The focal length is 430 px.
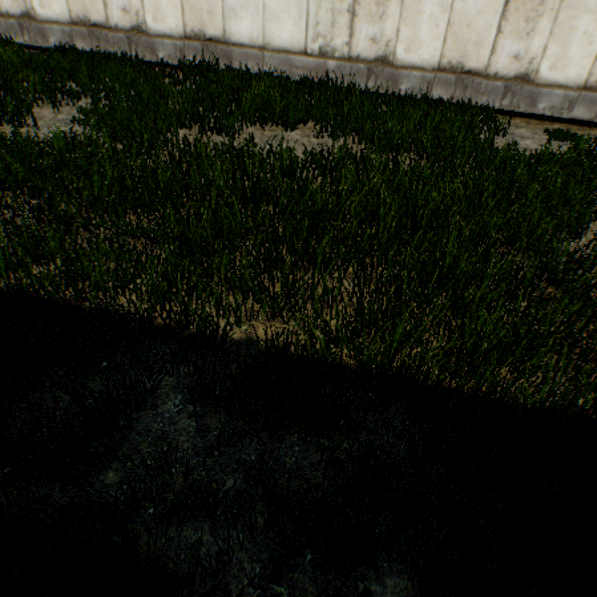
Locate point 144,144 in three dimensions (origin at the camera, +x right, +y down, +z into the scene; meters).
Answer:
(-2.47, -2.48, 7.16)

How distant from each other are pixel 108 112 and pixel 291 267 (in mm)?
6505

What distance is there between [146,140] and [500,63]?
9315 mm

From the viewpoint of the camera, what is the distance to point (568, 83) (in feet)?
35.7

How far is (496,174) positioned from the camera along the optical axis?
7034mm

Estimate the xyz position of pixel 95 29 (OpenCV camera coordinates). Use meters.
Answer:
(-6.07, -8.05, 13.56)

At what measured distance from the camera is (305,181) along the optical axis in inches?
243

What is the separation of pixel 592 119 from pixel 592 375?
1050 centimetres

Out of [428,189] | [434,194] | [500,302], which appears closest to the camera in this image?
[500,302]

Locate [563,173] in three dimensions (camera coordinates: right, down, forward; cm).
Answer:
(440, -206, 695)

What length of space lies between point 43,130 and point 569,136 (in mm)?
11489

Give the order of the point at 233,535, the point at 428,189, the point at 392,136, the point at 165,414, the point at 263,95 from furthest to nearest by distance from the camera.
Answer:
the point at 263,95
the point at 392,136
the point at 428,189
the point at 165,414
the point at 233,535

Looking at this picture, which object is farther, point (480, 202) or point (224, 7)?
point (224, 7)

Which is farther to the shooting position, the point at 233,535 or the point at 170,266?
the point at 170,266

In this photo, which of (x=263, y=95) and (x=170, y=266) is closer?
(x=170, y=266)

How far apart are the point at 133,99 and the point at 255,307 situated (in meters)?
7.74

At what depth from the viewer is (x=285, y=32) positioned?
12.1m

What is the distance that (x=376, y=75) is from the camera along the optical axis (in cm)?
1202

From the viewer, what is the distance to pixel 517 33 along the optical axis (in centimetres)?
1065

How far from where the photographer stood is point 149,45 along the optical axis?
43.8ft

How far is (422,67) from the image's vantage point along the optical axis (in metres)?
11.6

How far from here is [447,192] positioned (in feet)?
19.4

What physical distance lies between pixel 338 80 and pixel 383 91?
132 centimetres
